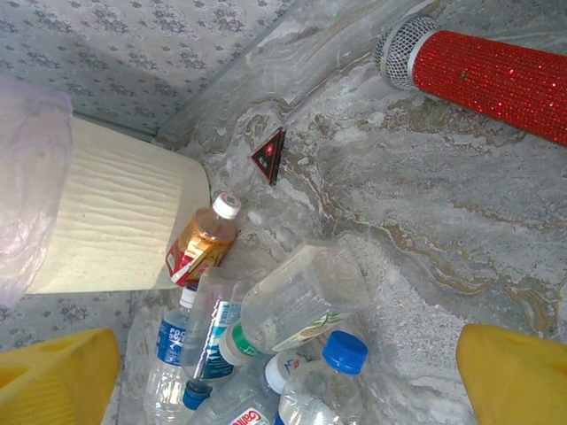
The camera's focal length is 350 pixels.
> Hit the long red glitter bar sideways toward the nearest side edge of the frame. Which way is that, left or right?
right
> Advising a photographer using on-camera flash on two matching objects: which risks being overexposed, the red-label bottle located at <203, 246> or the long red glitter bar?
the long red glitter bar
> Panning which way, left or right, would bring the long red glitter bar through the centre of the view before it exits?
right
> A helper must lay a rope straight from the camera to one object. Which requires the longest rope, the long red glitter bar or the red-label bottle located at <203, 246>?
the red-label bottle
